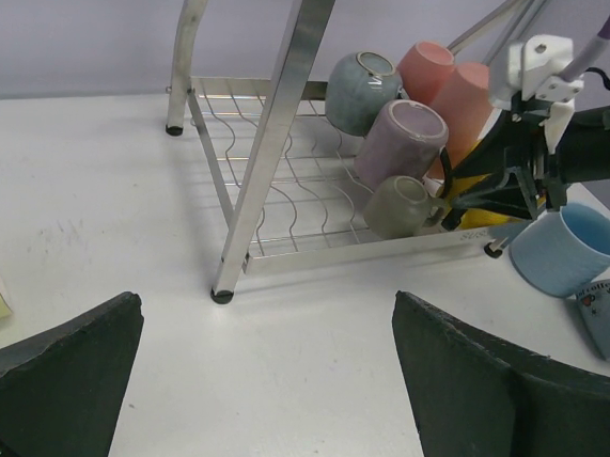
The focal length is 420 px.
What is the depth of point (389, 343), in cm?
44.4
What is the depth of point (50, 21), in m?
0.508
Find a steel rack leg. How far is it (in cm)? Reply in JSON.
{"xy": [312, 9], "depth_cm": 21.7}
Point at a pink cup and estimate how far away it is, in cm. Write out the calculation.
Pixel: (425, 67)
Endpoints: (408, 92), (440, 46)
Apparent size = sqrt((440 - 408)^2 + (92 - 46)^2) = 56 px
Real size: about 7.6 cm
Distance from the camera = focal length * real size / apparent size = 420 * 7.6 / 56 = 57.0 cm
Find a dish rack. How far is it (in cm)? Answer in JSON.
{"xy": [293, 197], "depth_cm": 54.3}
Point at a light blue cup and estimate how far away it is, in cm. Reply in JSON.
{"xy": [561, 252], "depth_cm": 50.8}
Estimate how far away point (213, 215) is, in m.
0.494
